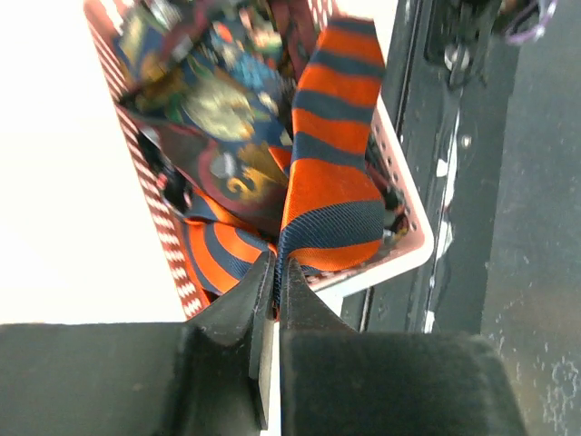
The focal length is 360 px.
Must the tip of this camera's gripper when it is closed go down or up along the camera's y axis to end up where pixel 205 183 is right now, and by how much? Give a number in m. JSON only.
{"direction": "up", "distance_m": 0.044}

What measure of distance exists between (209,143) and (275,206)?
6.8cm

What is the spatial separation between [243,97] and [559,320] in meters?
0.41

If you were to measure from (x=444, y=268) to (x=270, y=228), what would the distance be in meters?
0.23

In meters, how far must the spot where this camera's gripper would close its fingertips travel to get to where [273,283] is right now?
0.04

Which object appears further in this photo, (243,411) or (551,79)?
(551,79)

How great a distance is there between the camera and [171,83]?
0.27m

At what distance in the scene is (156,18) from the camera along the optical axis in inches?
10.66

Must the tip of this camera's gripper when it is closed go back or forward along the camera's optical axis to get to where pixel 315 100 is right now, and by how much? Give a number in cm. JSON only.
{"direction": "forward", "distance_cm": 6.9}

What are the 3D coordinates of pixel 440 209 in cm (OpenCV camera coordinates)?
(16.0, -1.4, 38.3)

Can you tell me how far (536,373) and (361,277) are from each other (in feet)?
0.86

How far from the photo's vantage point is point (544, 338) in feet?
1.26

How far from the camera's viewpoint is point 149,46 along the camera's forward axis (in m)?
0.27

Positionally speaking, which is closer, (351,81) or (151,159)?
(351,81)

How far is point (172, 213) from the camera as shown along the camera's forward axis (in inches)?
11.49

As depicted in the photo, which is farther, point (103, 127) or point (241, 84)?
point (103, 127)

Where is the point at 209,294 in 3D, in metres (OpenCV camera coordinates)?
(-0.068, 0.059, 0.288)

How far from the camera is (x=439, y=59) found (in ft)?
1.31

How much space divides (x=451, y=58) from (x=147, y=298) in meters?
0.41

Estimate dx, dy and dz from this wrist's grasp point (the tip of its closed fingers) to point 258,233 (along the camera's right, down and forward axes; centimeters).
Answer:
(-1.6, -1.1, 8.2)

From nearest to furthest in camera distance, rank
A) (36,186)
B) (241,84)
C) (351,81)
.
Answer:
(351,81) < (241,84) < (36,186)

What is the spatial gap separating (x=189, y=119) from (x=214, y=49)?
5.8cm

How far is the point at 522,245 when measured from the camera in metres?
0.39

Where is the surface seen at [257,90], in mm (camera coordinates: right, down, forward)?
(-27, -99, 267)

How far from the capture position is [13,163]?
12.93 inches

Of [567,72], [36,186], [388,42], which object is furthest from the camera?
[567,72]

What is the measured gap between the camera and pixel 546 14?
1.406ft
